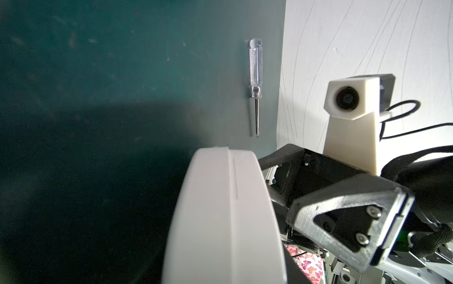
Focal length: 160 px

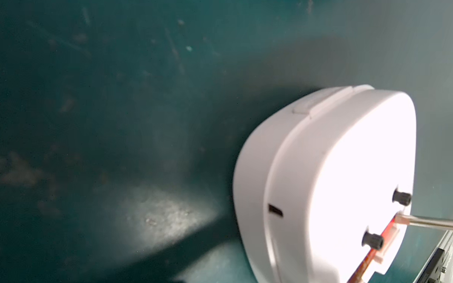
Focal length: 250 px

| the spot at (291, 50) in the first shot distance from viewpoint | 53cm |
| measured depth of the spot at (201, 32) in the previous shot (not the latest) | 11cm |
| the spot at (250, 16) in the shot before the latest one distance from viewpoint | 19cm |
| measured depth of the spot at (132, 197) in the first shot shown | 8cm |
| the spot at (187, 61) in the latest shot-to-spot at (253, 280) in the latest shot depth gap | 3cm |
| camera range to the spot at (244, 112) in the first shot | 21cm |
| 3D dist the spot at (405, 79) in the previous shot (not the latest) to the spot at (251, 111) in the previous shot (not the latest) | 51cm |
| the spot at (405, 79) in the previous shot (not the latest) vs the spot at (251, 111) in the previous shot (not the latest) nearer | the spot at (251, 111) in the previous shot (not the latest) |
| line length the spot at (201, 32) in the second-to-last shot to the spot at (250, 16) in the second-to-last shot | 12cm |
